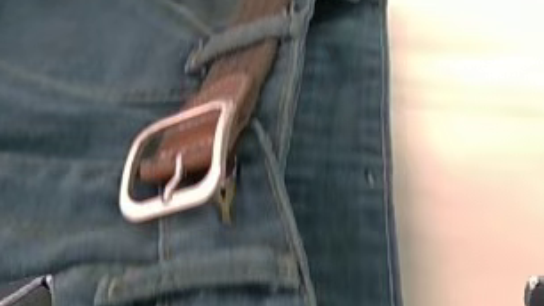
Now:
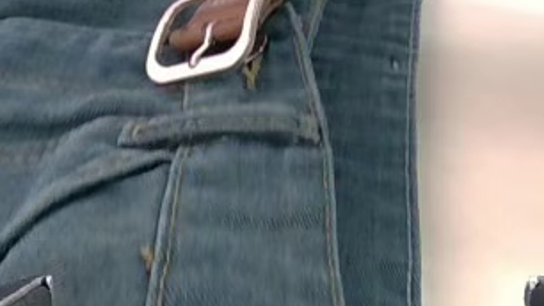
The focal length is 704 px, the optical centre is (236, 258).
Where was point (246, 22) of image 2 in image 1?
[215, 151]
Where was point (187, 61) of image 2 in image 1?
[160, 196]
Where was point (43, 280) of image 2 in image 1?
on the gripper
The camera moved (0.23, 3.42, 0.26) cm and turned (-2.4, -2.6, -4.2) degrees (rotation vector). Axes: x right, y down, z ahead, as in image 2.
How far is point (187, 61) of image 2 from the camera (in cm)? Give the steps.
In image 1: (160, 196)
Lens distortion: small
With the camera's turn undone = (160, 196) rotated by (2.4, 2.6, 4.2) degrees = (198, 162)
Shift in y = 162 - 61 = 101 px
Pixels from centre = 162 - 258 = -96 px
Depth = (focal length * move down - pixels from centre * move ahead) / shift = (704 * 3.42 - (-96) * 0.26) / 101 = (2407.68 - (-24.96)) / 101 = 2432.64 / 101 = 24.1 cm
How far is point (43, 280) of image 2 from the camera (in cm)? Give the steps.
In image 1: it moves with the camera, so can't triangulate
Depth: about 9.7 cm
